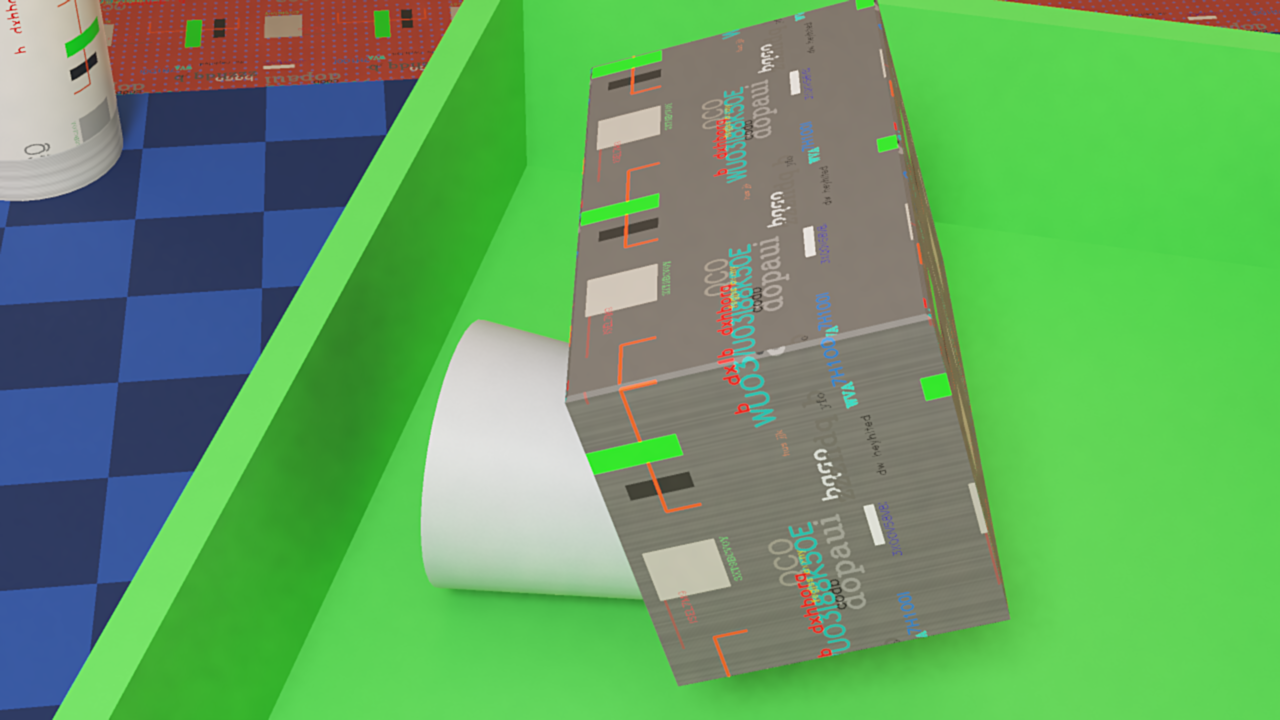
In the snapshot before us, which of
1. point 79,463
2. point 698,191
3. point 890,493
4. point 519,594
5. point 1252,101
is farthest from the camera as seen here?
point 1252,101

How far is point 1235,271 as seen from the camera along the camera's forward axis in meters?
0.608

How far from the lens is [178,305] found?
593 millimetres

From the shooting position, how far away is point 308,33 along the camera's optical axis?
8.018 feet

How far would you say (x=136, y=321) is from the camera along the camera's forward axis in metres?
0.587

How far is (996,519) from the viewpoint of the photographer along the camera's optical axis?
525 millimetres

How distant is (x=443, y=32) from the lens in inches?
96.47

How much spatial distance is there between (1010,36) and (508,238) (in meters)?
0.158

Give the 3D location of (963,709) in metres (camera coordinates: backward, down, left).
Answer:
(-0.476, 0.081, -0.075)

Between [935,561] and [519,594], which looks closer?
[935,561]

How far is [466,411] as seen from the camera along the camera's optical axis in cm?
46.3

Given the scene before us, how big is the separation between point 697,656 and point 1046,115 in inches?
9.77

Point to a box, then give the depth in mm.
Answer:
(775, 352), 366 mm

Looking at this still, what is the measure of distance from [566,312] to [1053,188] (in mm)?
149

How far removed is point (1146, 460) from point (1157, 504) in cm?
1.7

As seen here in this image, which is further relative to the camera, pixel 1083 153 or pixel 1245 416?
pixel 1083 153

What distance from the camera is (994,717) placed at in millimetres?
475

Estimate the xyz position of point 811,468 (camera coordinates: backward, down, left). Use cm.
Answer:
(-38.1, 2.0, -3.2)
